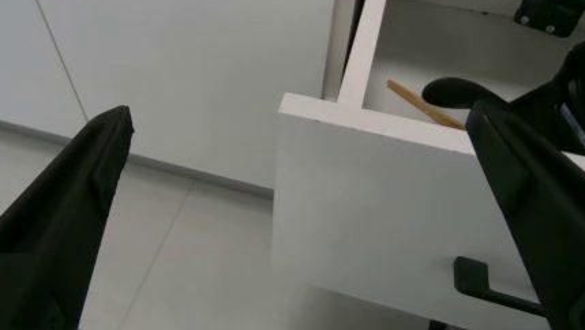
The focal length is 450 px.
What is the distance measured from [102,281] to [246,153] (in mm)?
318

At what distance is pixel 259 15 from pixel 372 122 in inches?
11.21

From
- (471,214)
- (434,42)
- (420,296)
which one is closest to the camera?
(471,214)

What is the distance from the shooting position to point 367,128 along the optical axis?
0.237 m

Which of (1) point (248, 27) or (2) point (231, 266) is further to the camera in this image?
(2) point (231, 266)

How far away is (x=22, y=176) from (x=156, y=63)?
40.9 cm

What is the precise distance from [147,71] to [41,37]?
15.2cm

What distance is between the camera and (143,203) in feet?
2.542

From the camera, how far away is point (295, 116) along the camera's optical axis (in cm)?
24.2

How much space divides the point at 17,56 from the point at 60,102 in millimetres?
89

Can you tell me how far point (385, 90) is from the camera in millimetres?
516

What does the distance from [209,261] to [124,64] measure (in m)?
0.338

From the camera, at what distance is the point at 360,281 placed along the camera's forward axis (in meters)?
0.380

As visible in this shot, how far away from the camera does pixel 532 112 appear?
36.6 cm

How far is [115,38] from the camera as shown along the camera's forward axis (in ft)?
1.779

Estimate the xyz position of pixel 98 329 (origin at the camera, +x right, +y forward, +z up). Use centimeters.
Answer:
(-29.2, 66.6, -24.8)

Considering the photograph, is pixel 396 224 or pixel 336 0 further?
pixel 336 0

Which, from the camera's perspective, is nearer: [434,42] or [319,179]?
[319,179]

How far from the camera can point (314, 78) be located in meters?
0.522

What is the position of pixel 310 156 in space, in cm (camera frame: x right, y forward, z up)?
(1.0, 26.5, 0.5)

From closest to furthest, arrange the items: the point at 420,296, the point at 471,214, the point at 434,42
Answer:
the point at 471,214 → the point at 420,296 → the point at 434,42

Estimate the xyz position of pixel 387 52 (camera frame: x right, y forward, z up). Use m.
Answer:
(0.116, 0.545, 0.137)

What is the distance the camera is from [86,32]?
1.787 feet
